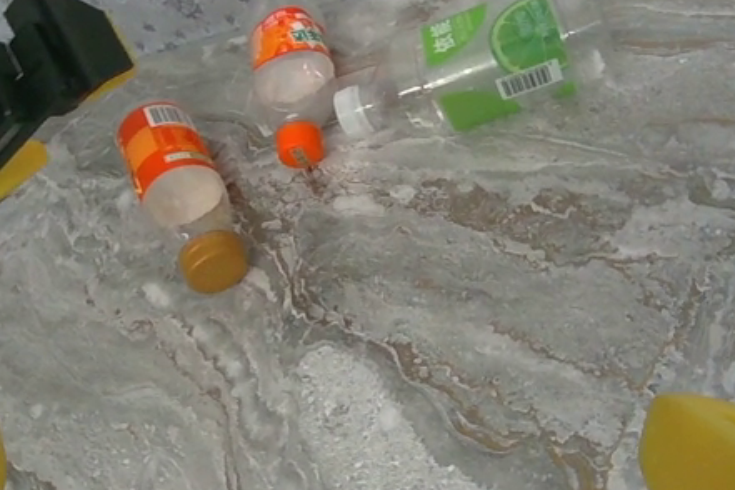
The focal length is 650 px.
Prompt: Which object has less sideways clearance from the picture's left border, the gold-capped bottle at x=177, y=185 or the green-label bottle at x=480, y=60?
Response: The gold-capped bottle

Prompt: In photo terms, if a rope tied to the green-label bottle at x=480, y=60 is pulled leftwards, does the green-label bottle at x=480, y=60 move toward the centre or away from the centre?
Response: Toward the centre

